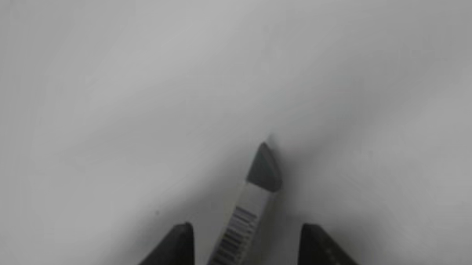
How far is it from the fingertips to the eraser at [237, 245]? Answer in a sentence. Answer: From the end effector fingertips to the eraser at [237, 245] it is 0.6 centimeters.
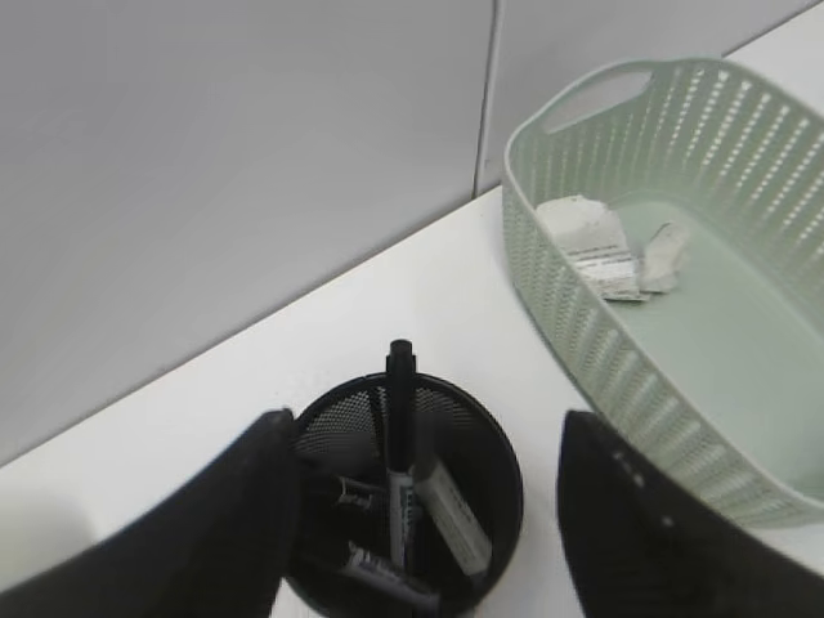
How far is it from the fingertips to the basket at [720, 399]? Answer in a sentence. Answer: From the end effector fingertips to the basket at [720, 399] it is 25.2 centimeters.
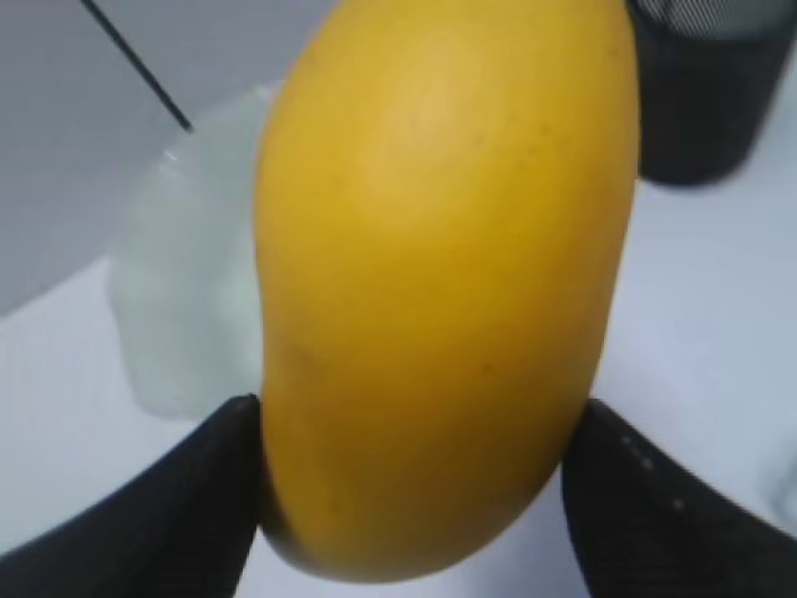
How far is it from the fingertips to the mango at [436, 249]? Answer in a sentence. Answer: From the end effector fingertips to the mango at [436, 249] it is 6.0 centimeters.
